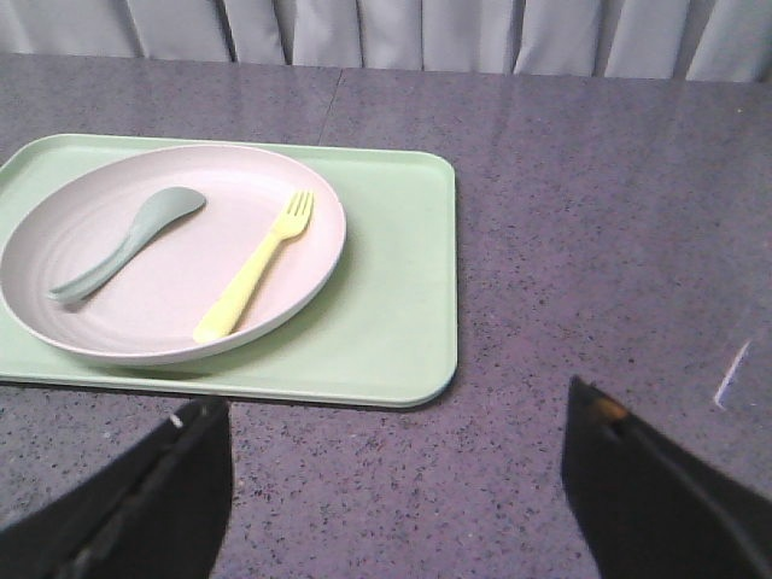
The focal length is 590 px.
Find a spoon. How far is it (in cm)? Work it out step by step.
Location: (170, 204)
Edges: (53, 299), (191, 189)
Size in the image = sqrt((191 - 53)^2 + (299 - 189)^2) = 176 px
Physical size ≈ 13.1 cm
Distance = focal length * physical size / size in the image = 590 * 13.1 / 176 = 43.9 cm
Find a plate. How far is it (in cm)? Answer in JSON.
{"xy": [138, 322], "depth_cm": 38.7}
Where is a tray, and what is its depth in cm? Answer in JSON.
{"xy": [370, 343], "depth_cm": 37.4}
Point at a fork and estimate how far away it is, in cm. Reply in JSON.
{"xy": [218, 322], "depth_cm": 37.9}
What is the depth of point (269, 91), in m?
0.64
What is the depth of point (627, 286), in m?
0.42
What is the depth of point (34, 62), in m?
0.69
